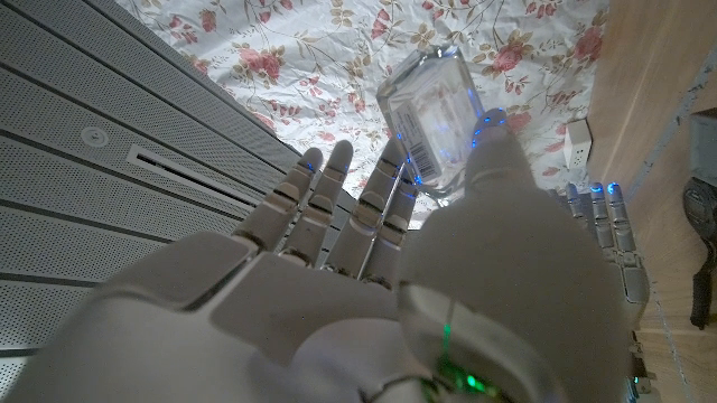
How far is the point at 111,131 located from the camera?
1.062 m

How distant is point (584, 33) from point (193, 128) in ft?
5.172

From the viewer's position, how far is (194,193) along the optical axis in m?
1.283

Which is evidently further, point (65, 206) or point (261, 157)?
point (261, 157)

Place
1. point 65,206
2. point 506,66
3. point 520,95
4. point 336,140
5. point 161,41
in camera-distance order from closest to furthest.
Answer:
point 506,66
point 520,95
point 336,140
point 65,206
point 161,41

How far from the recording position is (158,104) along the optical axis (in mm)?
1218

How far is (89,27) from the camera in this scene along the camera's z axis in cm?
106.2

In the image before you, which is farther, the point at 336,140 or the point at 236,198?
the point at 236,198

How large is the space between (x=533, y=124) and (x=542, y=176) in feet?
0.958

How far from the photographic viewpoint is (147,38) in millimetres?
1222

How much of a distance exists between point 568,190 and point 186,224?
1.462 metres

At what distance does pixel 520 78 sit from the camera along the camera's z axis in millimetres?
573

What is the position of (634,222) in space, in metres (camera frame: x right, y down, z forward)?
(0.563, 0.023, 0.520)

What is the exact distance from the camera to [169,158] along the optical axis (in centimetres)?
122.0

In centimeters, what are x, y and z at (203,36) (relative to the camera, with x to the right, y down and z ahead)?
(-36.0, -36.4, 56.7)

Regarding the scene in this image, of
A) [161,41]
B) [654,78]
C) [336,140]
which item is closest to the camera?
[654,78]

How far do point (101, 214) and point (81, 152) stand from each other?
230mm

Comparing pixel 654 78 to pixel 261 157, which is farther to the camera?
pixel 261 157

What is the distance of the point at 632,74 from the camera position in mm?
427

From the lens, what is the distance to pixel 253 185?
5.080ft

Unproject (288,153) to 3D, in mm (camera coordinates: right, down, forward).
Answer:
(-534, -375, 1802)

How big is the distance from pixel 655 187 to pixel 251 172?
1642 millimetres

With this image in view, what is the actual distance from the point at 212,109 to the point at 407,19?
52.45 inches
